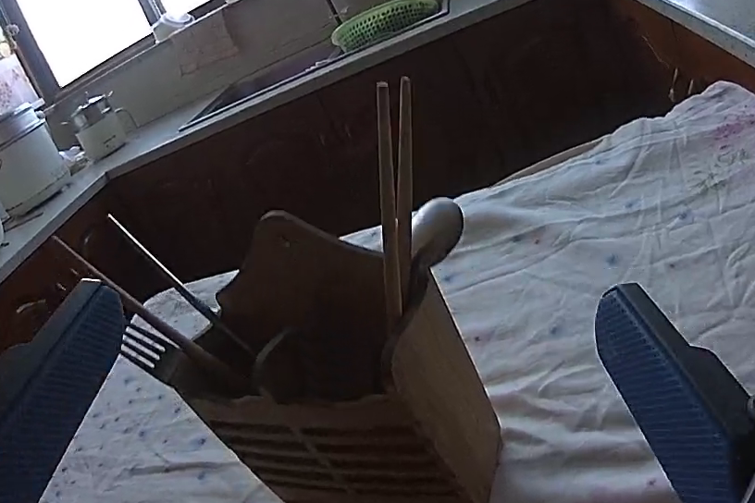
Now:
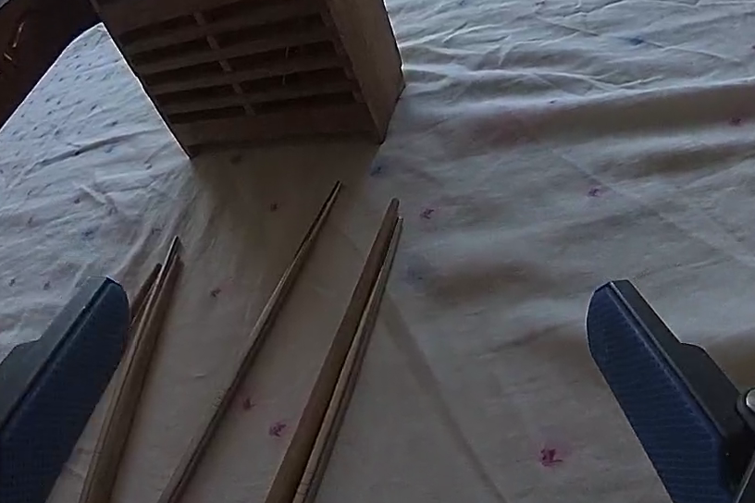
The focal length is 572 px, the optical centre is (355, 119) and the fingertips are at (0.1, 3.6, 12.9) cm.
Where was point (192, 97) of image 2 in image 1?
[290, 474]
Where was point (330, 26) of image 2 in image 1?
[433, 453]
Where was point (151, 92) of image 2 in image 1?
[245, 461]
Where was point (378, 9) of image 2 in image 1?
[476, 394]
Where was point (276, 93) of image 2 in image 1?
[377, 485]
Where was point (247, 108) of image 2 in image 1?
[348, 490]
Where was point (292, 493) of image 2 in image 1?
out of view
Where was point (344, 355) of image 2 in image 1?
out of view
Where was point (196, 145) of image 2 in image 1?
[294, 500]
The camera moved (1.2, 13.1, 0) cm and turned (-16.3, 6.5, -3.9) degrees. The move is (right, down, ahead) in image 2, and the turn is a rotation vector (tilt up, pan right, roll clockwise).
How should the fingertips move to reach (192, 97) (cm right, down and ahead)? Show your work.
In image 1: (290, 474)
Lens distortion: too large to triangulate
Depth by eye ~ 33.1 cm
Right of the camera ~ -9.7 cm
Down from the camera ~ -1.3 cm
From the fingertips = (right, down, depth) - fingertips = (-9.7, -1.3, 33.1) - (0.1, 3.6, 12.9) = (-9.8, -4.9, 20.2) cm
Between the fingers? no
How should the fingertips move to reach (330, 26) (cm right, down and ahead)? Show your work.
In image 1: (433, 453)
Lens distortion: too large to triangulate
Depth by eye ~ 27.2 cm
Right of the camera = (x - centre x) * depth / focal length = (330 - 355) * 27.2 / 572 = -1.2 cm
Down from the camera = (y - centre y) * depth / focal length = (26 - 119) * 27.2 / 572 = -4.4 cm
From the fingertips = (right, down, depth) - fingertips = (-1.2, -4.4, 27.2) - (0.1, 3.6, 12.9) = (-1.3, -8.0, 14.3) cm
Between the fingers? no
